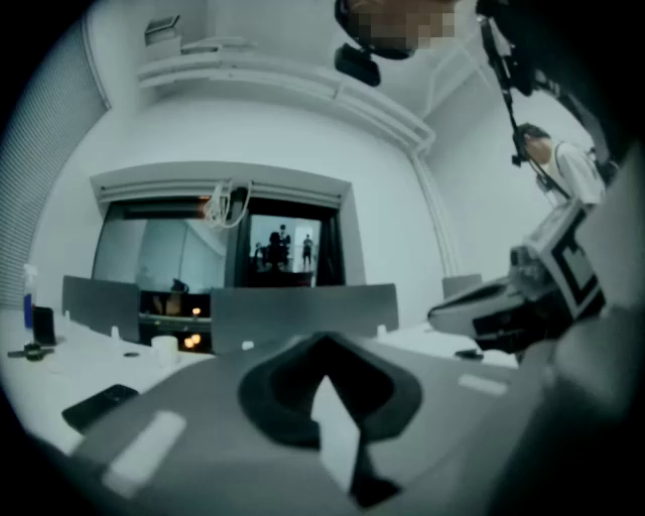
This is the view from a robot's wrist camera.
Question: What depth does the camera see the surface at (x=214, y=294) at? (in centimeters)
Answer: 46.4 centimeters

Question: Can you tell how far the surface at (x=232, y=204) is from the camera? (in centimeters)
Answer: 94.8 centimeters

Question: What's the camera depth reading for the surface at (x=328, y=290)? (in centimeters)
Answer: 60.0 centimeters

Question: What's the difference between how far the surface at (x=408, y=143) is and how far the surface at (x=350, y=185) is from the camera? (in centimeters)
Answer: 50.5 centimeters

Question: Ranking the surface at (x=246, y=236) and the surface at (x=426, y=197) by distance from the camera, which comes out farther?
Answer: The surface at (x=426, y=197)

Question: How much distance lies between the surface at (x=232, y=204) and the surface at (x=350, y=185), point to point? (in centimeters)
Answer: 88.1 centimeters

